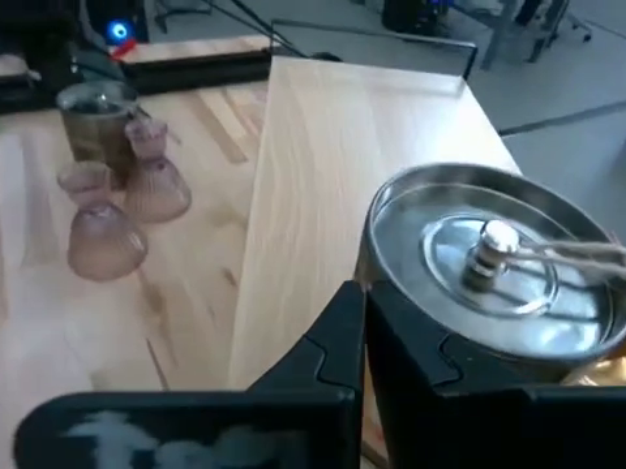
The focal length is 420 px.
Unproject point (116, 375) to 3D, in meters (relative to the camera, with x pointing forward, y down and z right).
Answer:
(0.320, 0.105, -0.145)

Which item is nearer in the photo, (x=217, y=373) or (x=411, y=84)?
(x=217, y=373)

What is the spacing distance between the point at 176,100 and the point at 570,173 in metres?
2.168

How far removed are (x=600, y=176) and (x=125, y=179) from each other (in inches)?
95.95

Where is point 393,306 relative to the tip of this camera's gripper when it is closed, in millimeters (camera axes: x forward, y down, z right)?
(-18, -2, 2)

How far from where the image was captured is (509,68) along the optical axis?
305.0 centimetres

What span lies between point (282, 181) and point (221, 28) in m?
3.048

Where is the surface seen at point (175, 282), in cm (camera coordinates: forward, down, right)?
(38.7, 4.3, -12.3)

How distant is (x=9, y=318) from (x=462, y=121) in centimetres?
40.6

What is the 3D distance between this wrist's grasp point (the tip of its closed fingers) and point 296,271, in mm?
112

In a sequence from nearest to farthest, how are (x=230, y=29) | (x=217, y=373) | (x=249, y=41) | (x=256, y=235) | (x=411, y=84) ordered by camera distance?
(x=256, y=235) → (x=217, y=373) → (x=411, y=84) → (x=249, y=41) → (x=230, y=29)

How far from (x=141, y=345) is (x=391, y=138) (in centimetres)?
25.5

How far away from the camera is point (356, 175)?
0.287m

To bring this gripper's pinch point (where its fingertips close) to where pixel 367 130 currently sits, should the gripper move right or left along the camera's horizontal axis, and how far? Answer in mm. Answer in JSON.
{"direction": "right", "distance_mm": 27}

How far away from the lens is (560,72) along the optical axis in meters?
3.104

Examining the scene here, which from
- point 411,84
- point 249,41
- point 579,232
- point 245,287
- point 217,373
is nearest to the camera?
point 579,232

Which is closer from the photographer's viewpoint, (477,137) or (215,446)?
(215,446)

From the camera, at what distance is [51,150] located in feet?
1.651

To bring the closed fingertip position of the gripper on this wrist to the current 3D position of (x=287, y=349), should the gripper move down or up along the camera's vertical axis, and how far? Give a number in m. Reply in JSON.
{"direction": "down", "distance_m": 0.033}

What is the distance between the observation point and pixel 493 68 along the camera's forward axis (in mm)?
3021

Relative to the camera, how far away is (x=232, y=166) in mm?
520

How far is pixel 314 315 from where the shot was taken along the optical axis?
0.201 meters

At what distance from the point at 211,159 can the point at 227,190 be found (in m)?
0.064

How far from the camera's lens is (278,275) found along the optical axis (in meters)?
0.216

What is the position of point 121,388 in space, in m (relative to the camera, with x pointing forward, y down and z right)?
(0.314, 0.112, -0.138)

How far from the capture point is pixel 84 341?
1.105ft

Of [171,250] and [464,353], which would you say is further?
[171,250]
